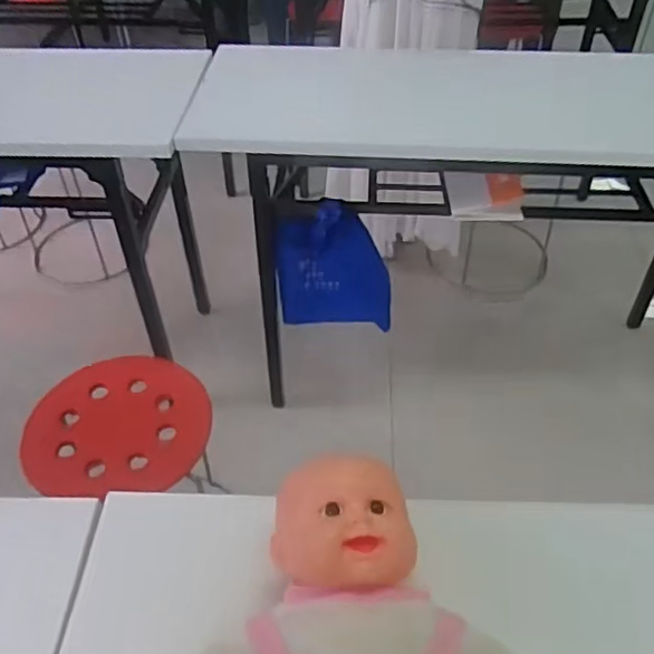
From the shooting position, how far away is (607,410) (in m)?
1.96

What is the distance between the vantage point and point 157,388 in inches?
45.55

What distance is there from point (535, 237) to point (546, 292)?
0.590ft

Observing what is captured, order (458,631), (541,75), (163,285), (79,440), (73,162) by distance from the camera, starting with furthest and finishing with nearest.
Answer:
(163,285) > (541,75) > (73,162) > (79,440) > (458,631)

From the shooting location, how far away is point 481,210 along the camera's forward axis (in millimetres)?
1269

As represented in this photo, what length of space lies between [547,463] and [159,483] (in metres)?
1.36

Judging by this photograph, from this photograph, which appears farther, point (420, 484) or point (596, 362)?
point (420, 484)

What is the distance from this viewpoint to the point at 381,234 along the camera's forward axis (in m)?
2.04

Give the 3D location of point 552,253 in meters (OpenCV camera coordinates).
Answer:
(0.710, -0.229, 2.071)

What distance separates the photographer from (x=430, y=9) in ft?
5.06

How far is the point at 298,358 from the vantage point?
2.03m

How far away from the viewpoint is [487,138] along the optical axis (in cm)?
153.4

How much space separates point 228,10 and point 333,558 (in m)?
2.21

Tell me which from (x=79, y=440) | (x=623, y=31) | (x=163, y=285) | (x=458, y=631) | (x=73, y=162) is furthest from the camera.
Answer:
(x=623, y=31)

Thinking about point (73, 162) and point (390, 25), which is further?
point (390, 25)

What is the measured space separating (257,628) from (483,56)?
136.4cm

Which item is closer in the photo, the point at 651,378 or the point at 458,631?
the point at 458,631

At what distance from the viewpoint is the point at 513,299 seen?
214.4 centimetres

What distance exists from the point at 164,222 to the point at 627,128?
1194mm

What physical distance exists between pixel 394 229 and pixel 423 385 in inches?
21.06

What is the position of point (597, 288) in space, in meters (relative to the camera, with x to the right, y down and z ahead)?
(0.820, -0.117, 1.999)

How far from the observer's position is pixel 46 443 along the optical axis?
1087mm

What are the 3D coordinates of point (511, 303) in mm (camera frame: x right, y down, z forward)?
(596, -77, 2128)
